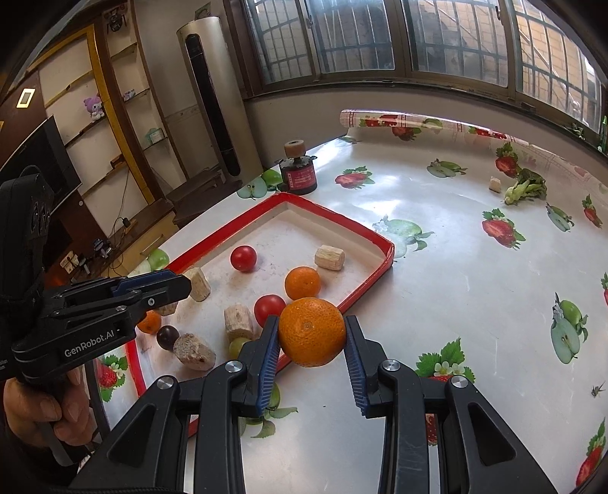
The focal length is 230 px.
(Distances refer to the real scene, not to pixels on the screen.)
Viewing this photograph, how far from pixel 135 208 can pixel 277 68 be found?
1747 mm

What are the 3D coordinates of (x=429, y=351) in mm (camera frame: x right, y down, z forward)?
(105, 78, 175)

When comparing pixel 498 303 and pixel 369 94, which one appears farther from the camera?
pixel 369 94

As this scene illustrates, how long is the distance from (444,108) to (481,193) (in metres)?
0.946

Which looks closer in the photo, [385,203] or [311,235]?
[311,235]

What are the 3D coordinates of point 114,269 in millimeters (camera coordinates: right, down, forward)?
(-1419, 59, 1252)

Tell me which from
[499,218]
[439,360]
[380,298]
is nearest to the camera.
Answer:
[439,360]

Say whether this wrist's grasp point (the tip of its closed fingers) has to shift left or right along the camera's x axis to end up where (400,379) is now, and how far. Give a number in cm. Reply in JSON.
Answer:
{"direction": "right", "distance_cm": 2.9}

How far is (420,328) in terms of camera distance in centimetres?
19.3

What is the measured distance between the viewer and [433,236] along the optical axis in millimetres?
268

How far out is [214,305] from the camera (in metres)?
0.253

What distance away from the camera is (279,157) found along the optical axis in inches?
78.48

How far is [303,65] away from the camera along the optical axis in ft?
4.514

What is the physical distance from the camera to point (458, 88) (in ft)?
2.511

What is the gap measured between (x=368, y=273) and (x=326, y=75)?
1668mm

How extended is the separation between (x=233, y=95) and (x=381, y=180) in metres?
1.769

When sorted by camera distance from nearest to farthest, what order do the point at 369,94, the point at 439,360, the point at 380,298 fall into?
the point at 439,360
the point at 380,298
the point at 369,94

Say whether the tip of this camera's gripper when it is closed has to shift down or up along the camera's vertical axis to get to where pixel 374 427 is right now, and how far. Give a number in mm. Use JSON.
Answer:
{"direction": "down", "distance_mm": 91}

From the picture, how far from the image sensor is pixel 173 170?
1692 mm

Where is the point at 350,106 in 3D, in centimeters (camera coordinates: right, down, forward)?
(25.3, -97.5, 122.1)

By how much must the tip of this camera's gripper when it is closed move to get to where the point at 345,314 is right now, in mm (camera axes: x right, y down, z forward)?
(33, 14, 92)

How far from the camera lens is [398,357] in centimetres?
17.9

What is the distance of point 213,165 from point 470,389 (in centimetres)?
235.1

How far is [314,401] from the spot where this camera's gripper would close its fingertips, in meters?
0.086

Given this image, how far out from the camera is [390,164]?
423 millimetres

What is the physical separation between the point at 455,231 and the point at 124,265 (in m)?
1.878

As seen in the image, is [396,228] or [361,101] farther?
[361,101]
